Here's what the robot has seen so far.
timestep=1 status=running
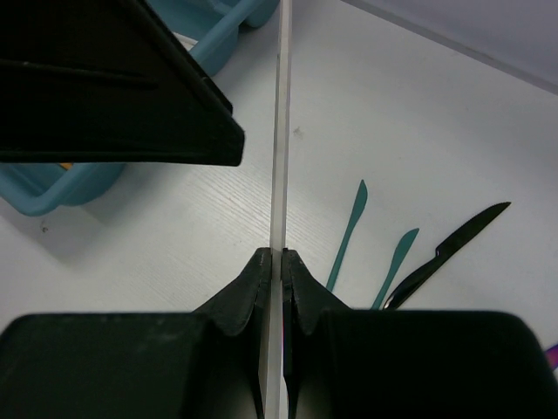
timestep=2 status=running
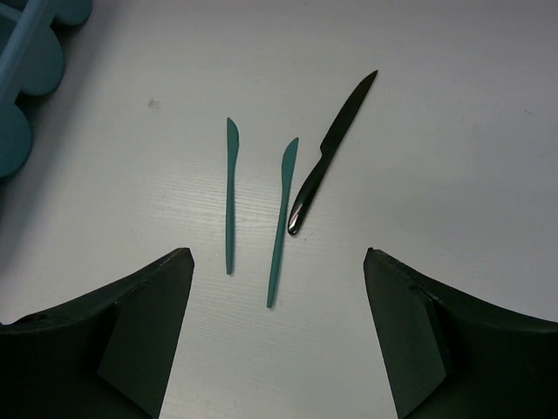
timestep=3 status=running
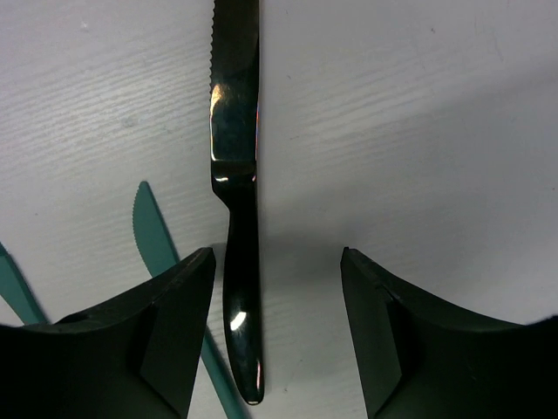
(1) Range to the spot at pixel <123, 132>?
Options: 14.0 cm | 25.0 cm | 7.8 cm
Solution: 14.0 cm
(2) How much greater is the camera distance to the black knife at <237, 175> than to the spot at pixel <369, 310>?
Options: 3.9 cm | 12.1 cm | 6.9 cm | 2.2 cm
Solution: 3.9 cm
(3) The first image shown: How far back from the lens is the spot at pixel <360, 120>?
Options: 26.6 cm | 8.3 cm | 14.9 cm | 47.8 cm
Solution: 47.8 cm
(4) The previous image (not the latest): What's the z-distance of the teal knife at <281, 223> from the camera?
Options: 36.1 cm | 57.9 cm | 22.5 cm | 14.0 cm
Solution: 36.1 cm
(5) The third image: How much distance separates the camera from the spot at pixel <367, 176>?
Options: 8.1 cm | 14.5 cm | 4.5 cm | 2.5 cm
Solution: 14.5 cm
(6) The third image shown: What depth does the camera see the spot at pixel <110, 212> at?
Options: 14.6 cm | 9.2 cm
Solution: 14.6 cm
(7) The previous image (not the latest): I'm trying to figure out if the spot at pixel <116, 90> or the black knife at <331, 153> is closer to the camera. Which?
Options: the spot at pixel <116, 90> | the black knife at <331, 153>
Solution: the black knife at <331, 153>
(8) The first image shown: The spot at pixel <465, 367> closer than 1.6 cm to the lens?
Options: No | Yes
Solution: No
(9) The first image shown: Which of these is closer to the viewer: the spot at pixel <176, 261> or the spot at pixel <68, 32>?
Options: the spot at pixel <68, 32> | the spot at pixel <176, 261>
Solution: the spot at pixel <68, 32>
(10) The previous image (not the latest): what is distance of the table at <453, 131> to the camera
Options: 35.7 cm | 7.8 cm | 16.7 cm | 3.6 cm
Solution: 35.7 cm
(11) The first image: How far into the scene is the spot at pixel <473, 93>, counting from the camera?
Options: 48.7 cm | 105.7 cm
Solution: 48.7 cm
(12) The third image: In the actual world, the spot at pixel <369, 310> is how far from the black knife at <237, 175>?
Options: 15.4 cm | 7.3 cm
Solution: 7.3 cm
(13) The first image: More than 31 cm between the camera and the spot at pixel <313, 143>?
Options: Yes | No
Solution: Yes
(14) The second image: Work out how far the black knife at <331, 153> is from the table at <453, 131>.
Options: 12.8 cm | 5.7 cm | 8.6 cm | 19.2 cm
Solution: 12.8 cm
